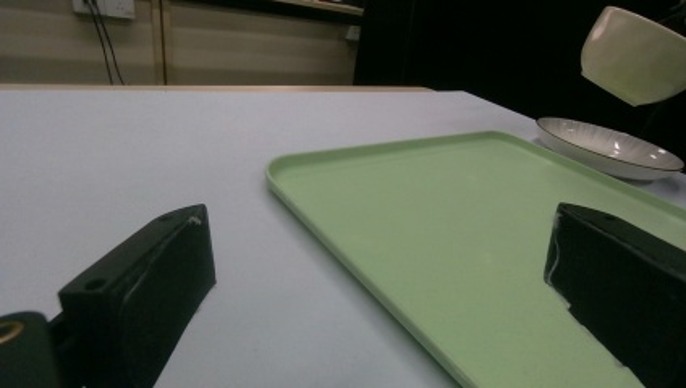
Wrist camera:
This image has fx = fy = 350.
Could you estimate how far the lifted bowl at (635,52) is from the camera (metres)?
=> 0.331 metres
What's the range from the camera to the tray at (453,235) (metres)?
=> 0.258 metres
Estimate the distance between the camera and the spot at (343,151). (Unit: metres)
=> 0.327 metres
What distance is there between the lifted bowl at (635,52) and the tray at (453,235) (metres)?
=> 0.267 metres
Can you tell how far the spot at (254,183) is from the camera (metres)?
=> 0.273 metres
